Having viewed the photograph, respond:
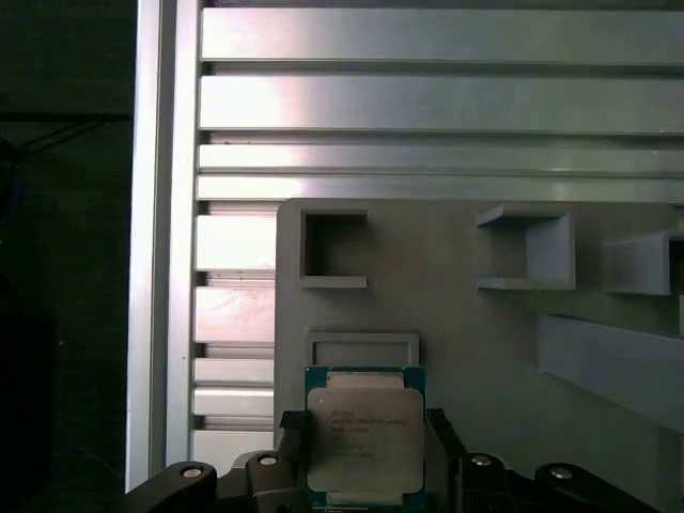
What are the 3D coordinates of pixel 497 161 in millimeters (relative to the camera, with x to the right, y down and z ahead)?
(88, -56, 237)

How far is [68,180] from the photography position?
110.5 cm

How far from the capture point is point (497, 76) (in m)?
0.239

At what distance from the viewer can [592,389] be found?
18.1 cm

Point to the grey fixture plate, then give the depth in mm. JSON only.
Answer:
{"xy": [481, 354], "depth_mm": 226}

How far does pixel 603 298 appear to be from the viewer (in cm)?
22.7

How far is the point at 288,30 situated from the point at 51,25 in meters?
1.267

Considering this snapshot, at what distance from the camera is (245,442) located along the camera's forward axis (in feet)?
0.761

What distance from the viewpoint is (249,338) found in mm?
235

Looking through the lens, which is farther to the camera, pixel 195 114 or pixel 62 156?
pixel 62 156

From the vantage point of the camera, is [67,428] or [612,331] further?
[67,428]

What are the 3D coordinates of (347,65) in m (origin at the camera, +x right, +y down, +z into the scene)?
(0.005, -0.111, 0.241)

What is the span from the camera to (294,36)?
9.45 inches

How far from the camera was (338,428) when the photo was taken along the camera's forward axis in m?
0.152

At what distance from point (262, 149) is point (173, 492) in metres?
0.185

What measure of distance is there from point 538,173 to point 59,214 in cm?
121.2

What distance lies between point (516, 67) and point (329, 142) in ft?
0.378

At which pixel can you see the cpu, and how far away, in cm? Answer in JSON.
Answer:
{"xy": [363, 416], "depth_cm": 15.2}
